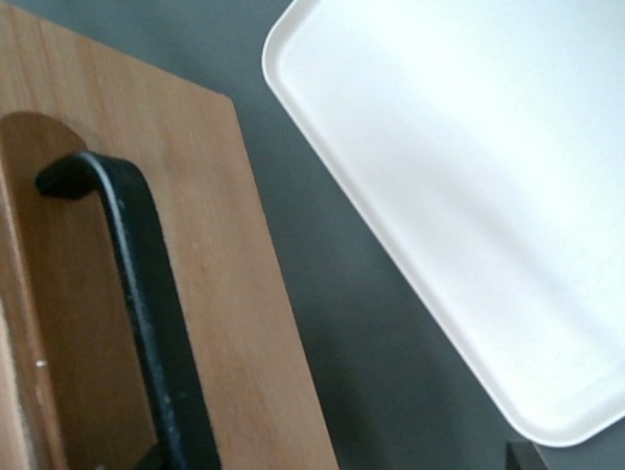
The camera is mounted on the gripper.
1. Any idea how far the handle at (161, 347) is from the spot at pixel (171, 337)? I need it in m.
Best guess: 0.004 metres.
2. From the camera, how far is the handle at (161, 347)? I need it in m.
Around 0.131 metres.
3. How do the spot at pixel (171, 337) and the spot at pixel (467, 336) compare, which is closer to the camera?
The spot at pixel (171, 337), by the look of it.
